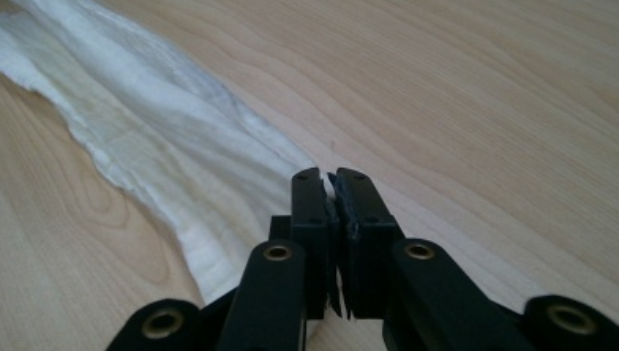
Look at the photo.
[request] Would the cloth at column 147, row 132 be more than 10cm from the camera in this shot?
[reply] yes
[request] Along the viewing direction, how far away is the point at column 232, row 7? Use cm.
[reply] 24.9cm
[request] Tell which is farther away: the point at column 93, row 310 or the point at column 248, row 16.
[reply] the point at column 248, row 16
